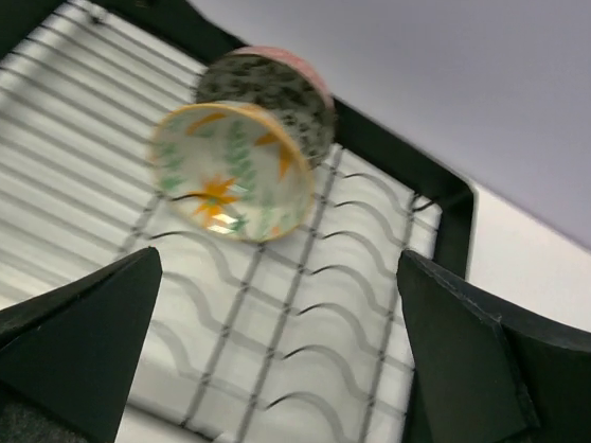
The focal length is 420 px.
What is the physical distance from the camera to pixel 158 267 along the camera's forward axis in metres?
0.150

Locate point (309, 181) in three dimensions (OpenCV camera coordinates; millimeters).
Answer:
(10, -27, 285)

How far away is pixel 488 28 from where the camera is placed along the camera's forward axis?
34.5 cm

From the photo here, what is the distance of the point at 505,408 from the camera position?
76 mm

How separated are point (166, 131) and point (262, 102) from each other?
0.114 metres

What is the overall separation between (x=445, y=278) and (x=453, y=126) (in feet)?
1.237

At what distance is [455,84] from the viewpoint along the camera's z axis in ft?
1.319

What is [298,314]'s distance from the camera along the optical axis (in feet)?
1.102

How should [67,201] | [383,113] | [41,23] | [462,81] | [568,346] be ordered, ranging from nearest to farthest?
[568,346] → [67,201] → [41,23] → [462,81] → [383,113]

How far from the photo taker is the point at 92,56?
34.8 cm

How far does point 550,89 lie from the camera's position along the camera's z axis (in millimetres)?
374

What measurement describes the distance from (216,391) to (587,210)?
461mm

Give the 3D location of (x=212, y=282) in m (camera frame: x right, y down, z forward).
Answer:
(-0.064, 0.046, 0.321)

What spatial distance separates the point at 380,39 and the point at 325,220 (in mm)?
179

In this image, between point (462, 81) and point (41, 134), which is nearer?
point (41, 134)

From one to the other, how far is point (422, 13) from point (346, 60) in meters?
0.088

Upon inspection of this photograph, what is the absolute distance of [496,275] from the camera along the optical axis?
0.462 m

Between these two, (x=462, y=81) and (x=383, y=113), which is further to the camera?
(x=383, y=113)

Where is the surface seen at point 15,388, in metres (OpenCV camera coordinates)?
(-0.050, 0.030, 0.074)

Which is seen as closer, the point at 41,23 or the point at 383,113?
the point at 41,23

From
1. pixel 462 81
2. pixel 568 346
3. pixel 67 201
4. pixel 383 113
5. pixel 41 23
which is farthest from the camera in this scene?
pixel 383 113

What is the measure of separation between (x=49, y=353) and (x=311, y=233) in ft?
0.953

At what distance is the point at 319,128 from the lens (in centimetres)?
33.6
